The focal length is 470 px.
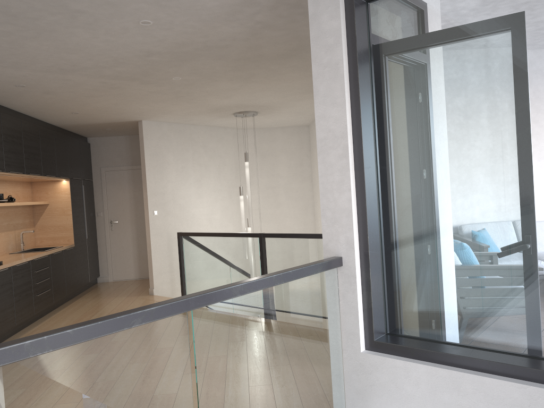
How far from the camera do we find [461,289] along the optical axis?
2.27 m

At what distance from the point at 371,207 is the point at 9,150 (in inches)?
190

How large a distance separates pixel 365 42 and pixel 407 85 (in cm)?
34

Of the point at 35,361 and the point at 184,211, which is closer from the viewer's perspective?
the point at 35,361

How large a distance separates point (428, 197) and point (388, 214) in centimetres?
24

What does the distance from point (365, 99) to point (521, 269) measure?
1111 millimetres

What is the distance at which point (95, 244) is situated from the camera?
8626 millimetres

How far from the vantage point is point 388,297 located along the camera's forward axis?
8.30ft

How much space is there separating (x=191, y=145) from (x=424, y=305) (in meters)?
6.12

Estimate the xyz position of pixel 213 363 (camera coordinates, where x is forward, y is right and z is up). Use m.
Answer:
(1.84, -0.23, -0.62)

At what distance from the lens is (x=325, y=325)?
241 cm

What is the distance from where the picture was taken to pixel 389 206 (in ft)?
8.19

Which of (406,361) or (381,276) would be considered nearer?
(406,361)

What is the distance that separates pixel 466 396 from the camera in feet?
6.95

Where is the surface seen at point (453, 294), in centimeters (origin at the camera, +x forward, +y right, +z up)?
(230, 89, -44)

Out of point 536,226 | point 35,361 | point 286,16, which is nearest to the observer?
point 35,361

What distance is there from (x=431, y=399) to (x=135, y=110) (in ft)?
17.6

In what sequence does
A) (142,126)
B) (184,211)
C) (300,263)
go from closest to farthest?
(300,263)
(142,126)
(184,211)

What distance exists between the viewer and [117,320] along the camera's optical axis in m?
1.51

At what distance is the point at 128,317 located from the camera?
1.54 m

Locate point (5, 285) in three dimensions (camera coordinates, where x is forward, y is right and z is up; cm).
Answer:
(529, -299, -91)

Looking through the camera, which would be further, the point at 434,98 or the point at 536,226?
the point at 434,98

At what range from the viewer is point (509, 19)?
6.78 feet
